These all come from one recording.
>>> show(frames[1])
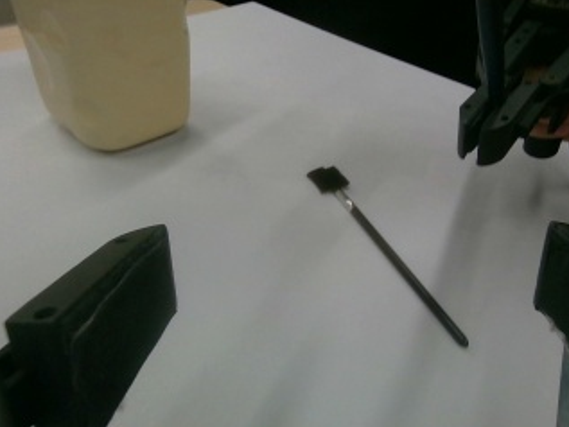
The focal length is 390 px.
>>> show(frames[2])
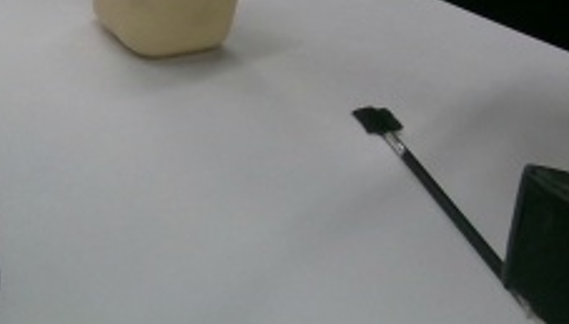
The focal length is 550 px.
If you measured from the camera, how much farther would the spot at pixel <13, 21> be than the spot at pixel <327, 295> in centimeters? 11.5 cm
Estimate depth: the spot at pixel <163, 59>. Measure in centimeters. 36.2 cm
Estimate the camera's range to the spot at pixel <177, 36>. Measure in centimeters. 35.1 cm
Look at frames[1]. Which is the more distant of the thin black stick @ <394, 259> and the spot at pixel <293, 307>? the thin black stick @ <394, 259>
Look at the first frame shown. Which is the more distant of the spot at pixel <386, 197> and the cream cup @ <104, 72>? the spot at pixel <386, 197>
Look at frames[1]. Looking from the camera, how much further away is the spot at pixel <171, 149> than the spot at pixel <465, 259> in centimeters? 4.2 cm
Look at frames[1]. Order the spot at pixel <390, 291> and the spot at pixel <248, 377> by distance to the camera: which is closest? the spot at pixel <248, 377>
